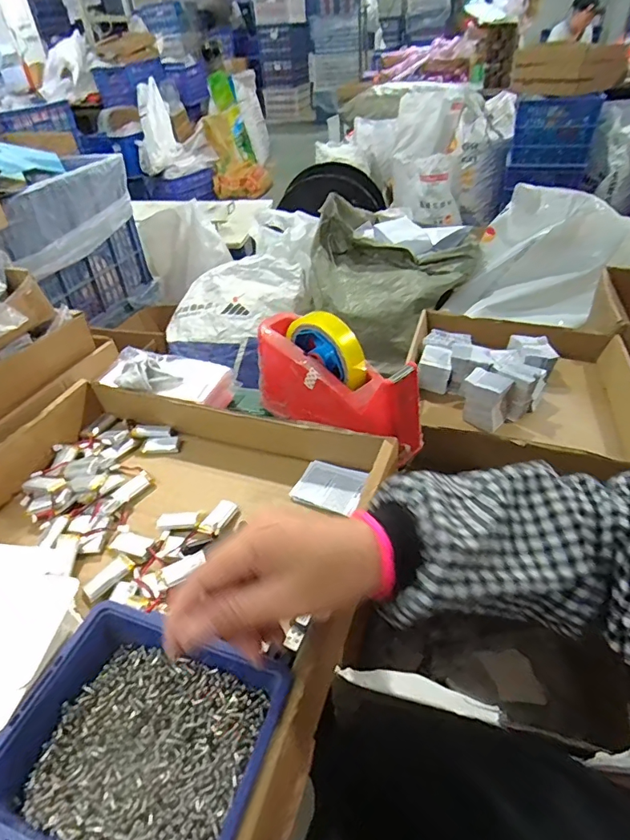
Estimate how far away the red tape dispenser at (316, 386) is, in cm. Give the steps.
Endpoints: (257, 343), (420, 408)
Real size ≈ 18.3 cm
Size in the image = sqrt((420 - 257)^2 + (408 - 343)^2) = 175 px
Focal length ≈ 480 px
Distance = focal length * real size / size in the image = 480 * 18.3 / 175 = 50.2 cm
